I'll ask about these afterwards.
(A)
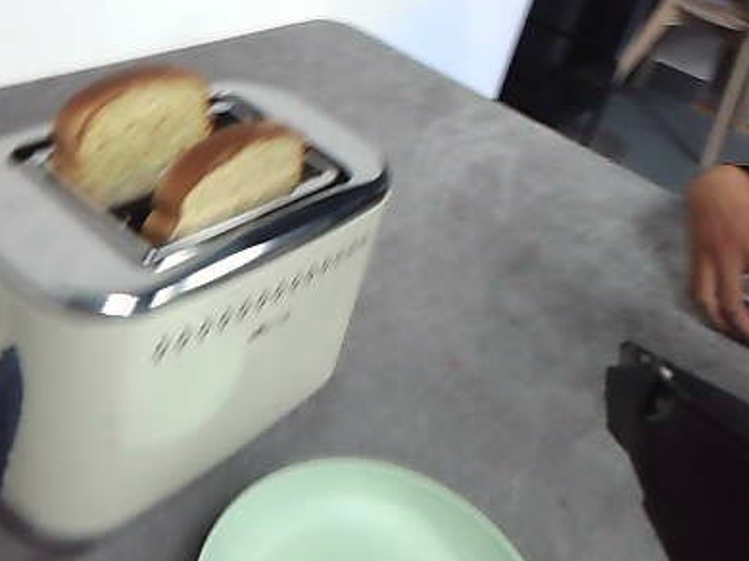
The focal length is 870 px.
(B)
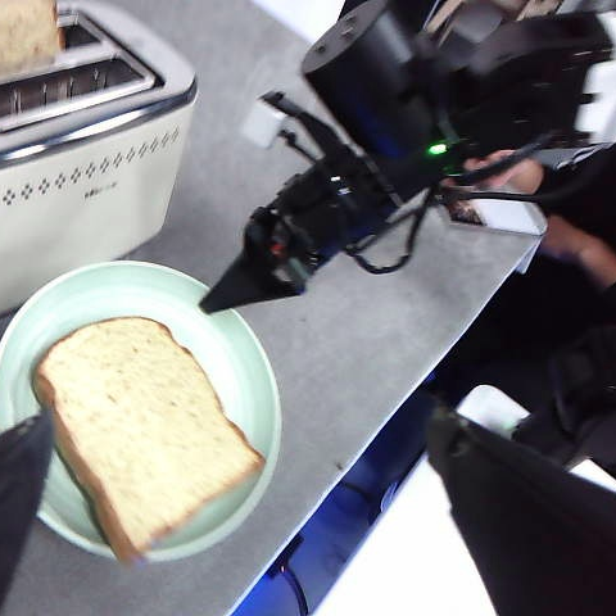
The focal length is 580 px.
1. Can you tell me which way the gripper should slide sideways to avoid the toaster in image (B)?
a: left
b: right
b
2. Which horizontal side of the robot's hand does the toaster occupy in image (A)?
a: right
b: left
b
